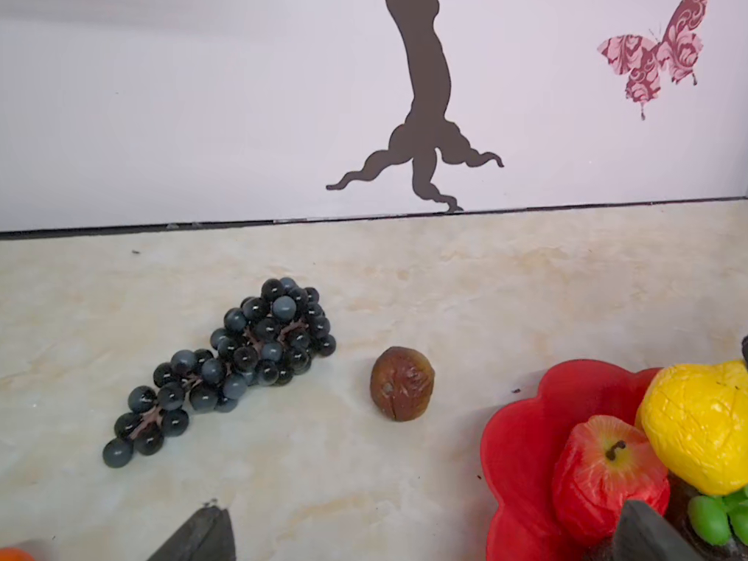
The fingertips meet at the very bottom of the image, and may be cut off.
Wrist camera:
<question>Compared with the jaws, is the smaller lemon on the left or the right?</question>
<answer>Right.</answer>
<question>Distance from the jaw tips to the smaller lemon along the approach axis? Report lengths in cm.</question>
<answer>11.5 centimetres.</answer>
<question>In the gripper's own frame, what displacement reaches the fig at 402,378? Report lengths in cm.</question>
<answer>Left 1.0 centimetres; down 15.5 centimetres; forward 22.7 centimetres.</answer>
